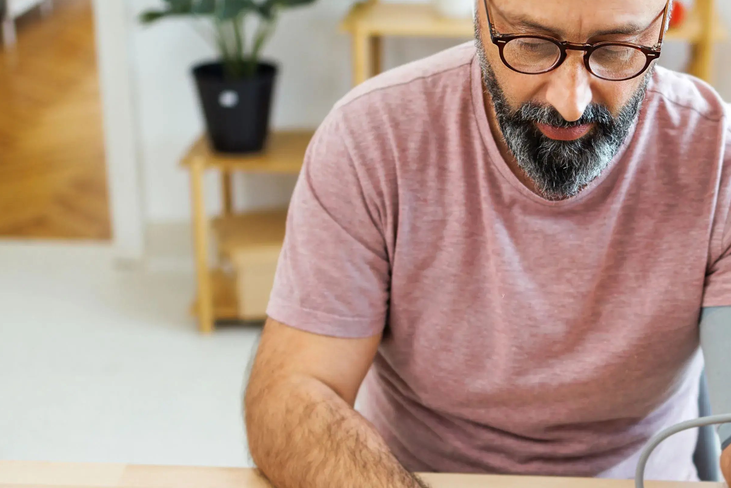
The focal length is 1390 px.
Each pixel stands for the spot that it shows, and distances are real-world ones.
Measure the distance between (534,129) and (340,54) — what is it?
2.24m

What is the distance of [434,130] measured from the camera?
1430 mm

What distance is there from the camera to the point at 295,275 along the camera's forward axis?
4.64ft

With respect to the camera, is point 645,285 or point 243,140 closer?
point 645,285

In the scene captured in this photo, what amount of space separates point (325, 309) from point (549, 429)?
273mm

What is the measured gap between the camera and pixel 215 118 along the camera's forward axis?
10.7ft

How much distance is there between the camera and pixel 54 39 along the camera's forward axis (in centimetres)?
599

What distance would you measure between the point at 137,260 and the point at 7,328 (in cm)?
46

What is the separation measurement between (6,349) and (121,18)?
0.87 metres

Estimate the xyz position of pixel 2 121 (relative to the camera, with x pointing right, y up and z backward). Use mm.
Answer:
(-1240, 420, -4951)

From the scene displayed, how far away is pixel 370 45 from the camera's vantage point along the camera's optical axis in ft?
10.9

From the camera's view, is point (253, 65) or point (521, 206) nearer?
point (521, 206)

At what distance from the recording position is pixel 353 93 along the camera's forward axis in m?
1.50

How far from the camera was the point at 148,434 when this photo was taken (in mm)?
2870

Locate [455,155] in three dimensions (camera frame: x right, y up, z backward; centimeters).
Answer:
(9, 9, -141)

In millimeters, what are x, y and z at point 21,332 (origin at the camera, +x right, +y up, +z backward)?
(-808, -211, -3376)

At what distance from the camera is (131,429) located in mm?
2895

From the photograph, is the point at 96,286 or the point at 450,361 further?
the point at 96,286

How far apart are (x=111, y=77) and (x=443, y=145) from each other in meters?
2.30

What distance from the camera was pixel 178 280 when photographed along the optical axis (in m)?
3.68

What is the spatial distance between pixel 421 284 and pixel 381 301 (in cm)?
4
